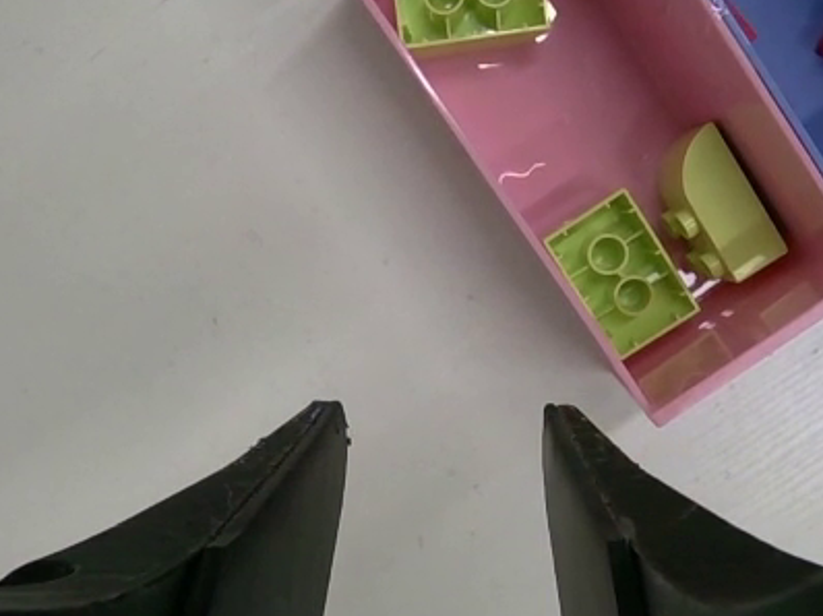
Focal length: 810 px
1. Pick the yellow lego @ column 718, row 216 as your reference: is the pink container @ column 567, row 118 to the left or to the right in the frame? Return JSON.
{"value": "left"}
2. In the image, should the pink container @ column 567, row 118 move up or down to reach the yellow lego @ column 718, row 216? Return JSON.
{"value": "down"}
